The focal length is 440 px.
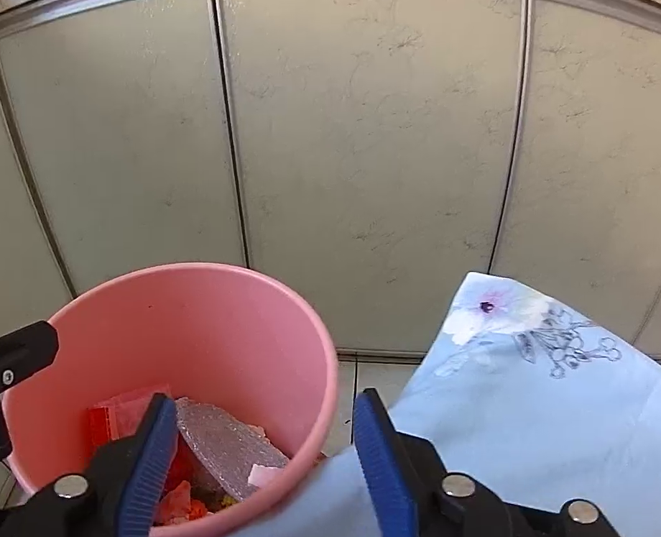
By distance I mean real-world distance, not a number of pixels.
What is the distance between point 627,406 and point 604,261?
0.53m

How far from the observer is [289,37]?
503 mm

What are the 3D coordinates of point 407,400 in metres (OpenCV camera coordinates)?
(0.047, 0.077, 0.251)

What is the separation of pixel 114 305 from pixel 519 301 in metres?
0.31

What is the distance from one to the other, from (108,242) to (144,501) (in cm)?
72.8

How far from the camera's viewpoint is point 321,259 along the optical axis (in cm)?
70.9

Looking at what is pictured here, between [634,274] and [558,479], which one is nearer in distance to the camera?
[558,479]

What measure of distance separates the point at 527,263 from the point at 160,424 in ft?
2.28

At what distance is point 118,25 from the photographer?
0.48m

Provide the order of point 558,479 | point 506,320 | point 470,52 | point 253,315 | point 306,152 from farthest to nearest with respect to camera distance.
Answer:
point 306,152 → point 470,52 → point 253,315 → point 506,320 → point 558,479

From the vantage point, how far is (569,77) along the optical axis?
499 millimetres

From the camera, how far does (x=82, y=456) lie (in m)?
0.28

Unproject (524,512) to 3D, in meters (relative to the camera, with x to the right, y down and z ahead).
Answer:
(0.042, 0.049, 0.076)

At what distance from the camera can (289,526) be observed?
0.610 feet

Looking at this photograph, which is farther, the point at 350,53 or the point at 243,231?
the point at 243,231

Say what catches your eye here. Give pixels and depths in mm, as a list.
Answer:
- red packet (118, 414): 315 mm
- pink bucket (192, 274): 341 mm
- light blue floral cloth (585, 426): 231 mm
- silver foil sheet (227, 438): 366 mm

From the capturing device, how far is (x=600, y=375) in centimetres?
25.6

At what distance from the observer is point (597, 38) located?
0.46 m
